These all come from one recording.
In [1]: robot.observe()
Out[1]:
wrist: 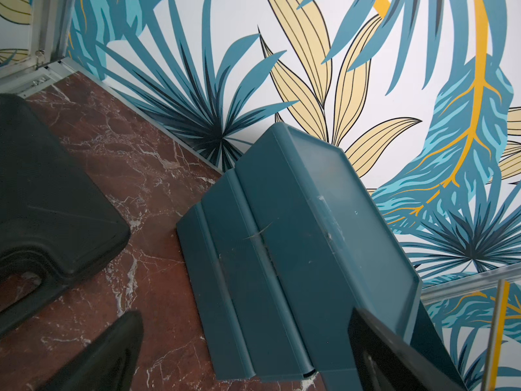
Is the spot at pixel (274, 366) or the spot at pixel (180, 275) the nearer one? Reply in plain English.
Of the spot at pixel (274, 366) and the spot at pixel (180, 275), the shallower in depth is the spot at pixel (274, 366).
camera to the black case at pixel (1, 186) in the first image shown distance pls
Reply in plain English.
As far as I can tell, the black case at pixel (1, 186) in the first image shown is 6.5 inches from the camera.
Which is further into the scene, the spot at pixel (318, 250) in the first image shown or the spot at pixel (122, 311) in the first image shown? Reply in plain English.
When the spot at pixel (318, 250) in the first image shown and the spot at pixel (122, 311) in the first image shown are compared by camera distance, the farther is the spot at pixel (122, 311) in the first image shown.
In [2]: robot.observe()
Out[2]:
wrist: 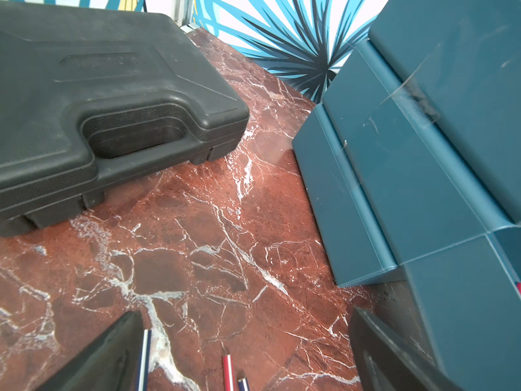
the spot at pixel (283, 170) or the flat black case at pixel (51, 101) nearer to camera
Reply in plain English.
Between the flat black case at pixel (51, 101) and the spot at pixel (283, 170), the nearer to the camera turns out to be the flat black case at pixel (51, 101).
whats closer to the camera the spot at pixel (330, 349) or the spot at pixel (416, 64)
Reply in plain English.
Out of the spot at pixel (330, 349) and the spot at pixel (416, 64), closest to the camera is the spot at pixel (416, 64).
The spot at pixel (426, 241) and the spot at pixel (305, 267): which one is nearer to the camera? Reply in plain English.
In this photo, of the spot at pixel (426, 241) and the spot at pixel (305, 267), the one closer to the camera is the spot at pixel (426, 241).
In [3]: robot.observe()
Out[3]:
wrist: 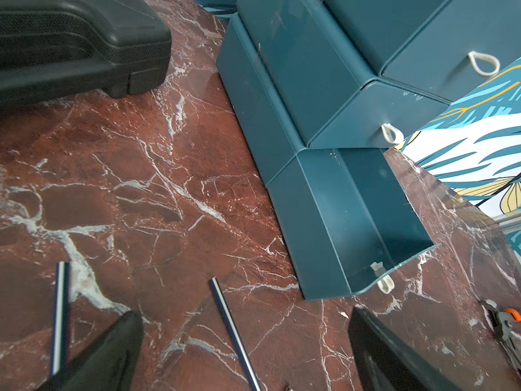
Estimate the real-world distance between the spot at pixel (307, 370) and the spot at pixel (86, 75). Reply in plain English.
The spot at pixel (307, 370) and the spot at pixel (86, 75) sit about 11.9 inches from each other.
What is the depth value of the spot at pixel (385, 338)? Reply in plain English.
The spot at pixel (385, 338) is at a depth of 3.1 inches.
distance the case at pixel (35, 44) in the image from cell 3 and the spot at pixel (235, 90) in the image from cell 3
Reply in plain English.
The estimated distance from the spot at pixel (235, 90) in the image from cell 3 to the case at pixel (35, 44) in the image from cell 3 is 7.6 inches.
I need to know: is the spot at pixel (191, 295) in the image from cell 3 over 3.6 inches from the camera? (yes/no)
yes
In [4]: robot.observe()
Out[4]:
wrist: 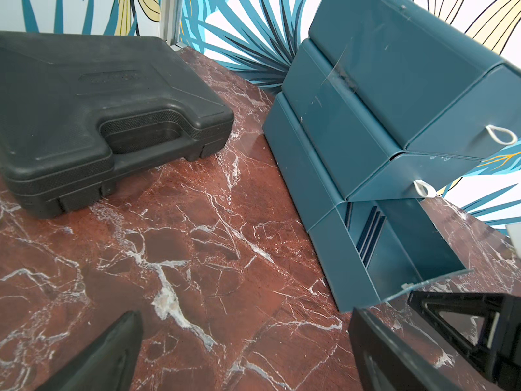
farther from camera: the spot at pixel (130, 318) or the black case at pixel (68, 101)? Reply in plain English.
Of the spot at pixel (130, 318) and the black case at pixel (68, 101), the one with the larger depth is the black case at pixel (68, 101).
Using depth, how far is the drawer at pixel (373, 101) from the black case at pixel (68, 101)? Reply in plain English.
Between the drawer at pixel (373, 101) and the black case at pixel (68, 101), the distance is 11.3 inches.
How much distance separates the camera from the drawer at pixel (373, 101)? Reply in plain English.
Relative to the camera, the drawer at pixel (373, 101) sits at a depth of 8.7 inches.
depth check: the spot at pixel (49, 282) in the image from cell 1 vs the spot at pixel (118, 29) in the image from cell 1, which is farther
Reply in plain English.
Between the spot at pixel (118, 29) in the image from cell 1 and the spot at pixel (49, 282) in the image from cell 1, the one that lies farther from the camera is the spot at pixel (118, 29) in the image from cell 1.
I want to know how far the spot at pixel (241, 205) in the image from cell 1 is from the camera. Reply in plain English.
The spot at pixel (241, 205) in the image from cell 1 has a depth from the camera of 9.6 inches.
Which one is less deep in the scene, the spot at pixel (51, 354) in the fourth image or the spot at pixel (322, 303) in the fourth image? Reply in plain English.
Checking the spot at pixel (51, 354) in the fourth image against the spot at pixel (322, 303) in the fourth image, the one with less depth is the spot at pixel (51, 354) in the fourth image.
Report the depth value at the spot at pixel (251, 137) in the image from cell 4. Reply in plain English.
The depth of the spot at pixel (251, 137) in the image from cell 4 is 15.3 inches.
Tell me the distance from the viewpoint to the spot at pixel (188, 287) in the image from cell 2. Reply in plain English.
The camera's distance to the spot at pixel (188, 287) in the image from cell 2 comes out to 7.3 inches.
